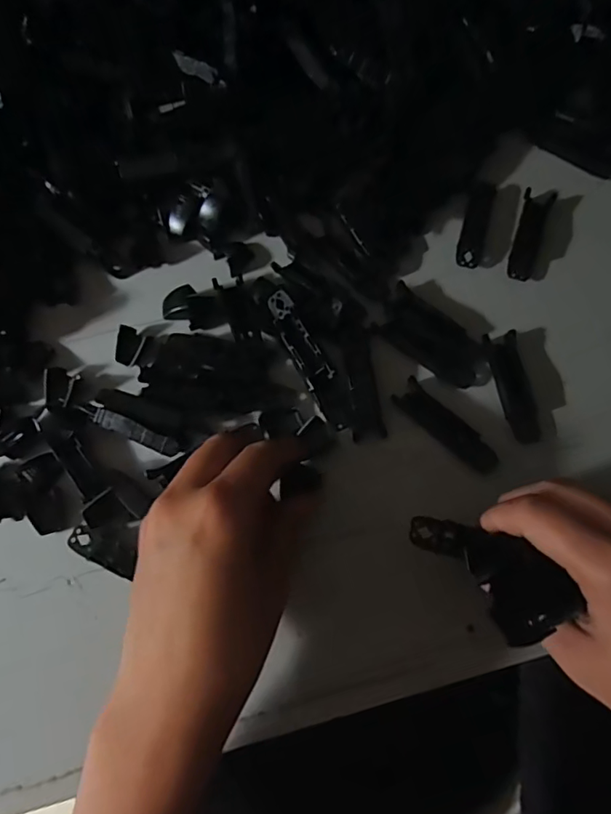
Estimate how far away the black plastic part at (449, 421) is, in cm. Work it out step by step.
Edge pixels: (405, 392), (494, 469)
True span ≈ 6.5 cm
Apparent span = sqrt((494 - 405)^2 + (469 - 392)^2) = 118 px
Focal length ≈ 550 px
Distance = focal length * true span / apparent span = 550 * 6.5 / 118 = 30.3 cm
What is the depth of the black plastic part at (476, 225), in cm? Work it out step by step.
Edge pixels: (485, 182), (465, 268)
True span ≈ 5.6 cm
Apparent span = sqrt((485 - 465)^2 + (268 - 182)^2) = 88 px
Distance = focal length * true span / apparent span = 550 * 5.6 / 88 = 35.0 cm
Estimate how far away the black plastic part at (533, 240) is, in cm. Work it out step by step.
Edge pixels: (547, 192), (519, 281)
True span ≈ 5.8 cm
Apparent span = sqrt((547 - 519)^2 + (281 - 192)^2) = 93 px
Distance = focal length * true span / apparent span = 550 * 5.8 / 93 = 34.3 cm
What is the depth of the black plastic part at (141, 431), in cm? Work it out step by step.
Edge pixels: (93, 413), (180, 452)
True span ≈ 5.1 cm
Apparent span = sqrt((180 - 93)^2 + (452 - 413)^2) = 95 px
Distance = focal length * true span / apparent span = 550 * 5.1 / 95 = 29.5 cm
